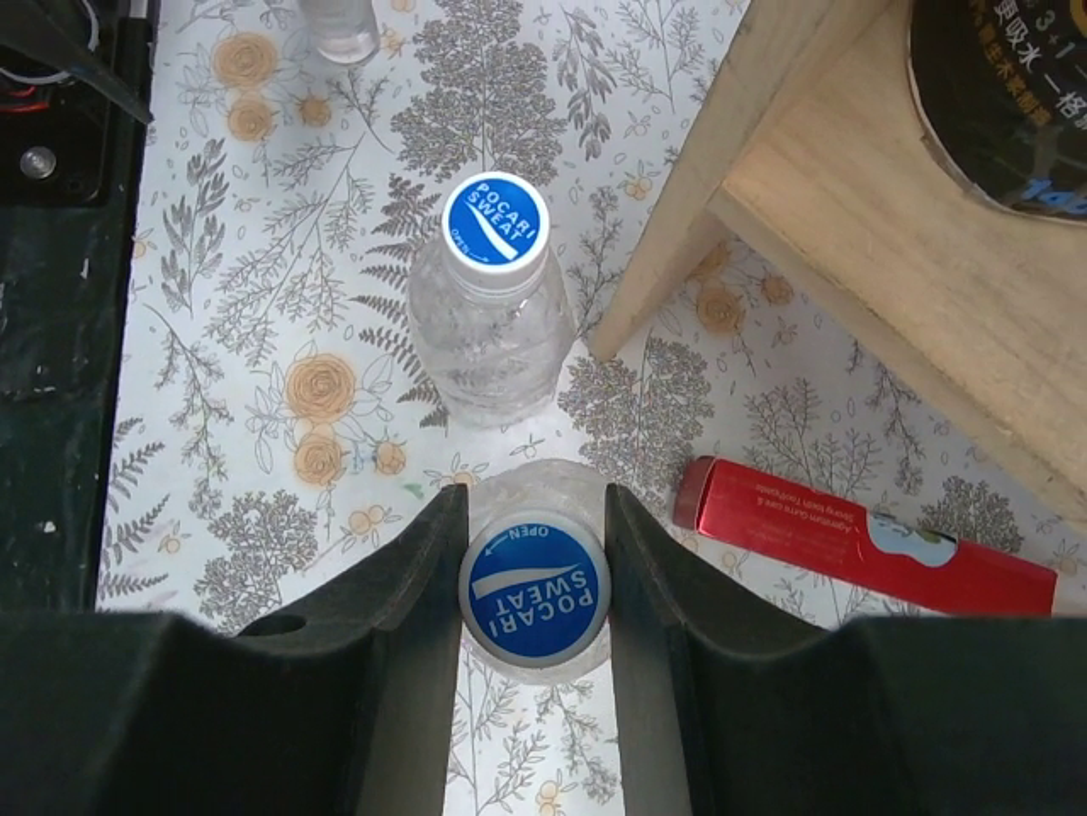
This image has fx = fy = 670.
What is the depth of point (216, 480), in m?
0.37
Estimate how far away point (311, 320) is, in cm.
38.8
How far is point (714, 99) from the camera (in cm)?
15.8
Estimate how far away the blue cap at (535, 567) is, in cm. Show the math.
Real size ≈ 2.9 cm
Opposite edges: (535, 510), (535, 667)
Size in the image = 667 - 510 = 157 px
Distance = focal length · real size / size in the image = 670 · 2.9 / 157 = 12.4 cm
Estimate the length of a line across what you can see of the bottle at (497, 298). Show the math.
Real size ≈ 5.6 cm
Opposite edges: (408, 319), (563, 283)
Size in the image = √((563 - 408)² + (319 - 283)²) = 159 px
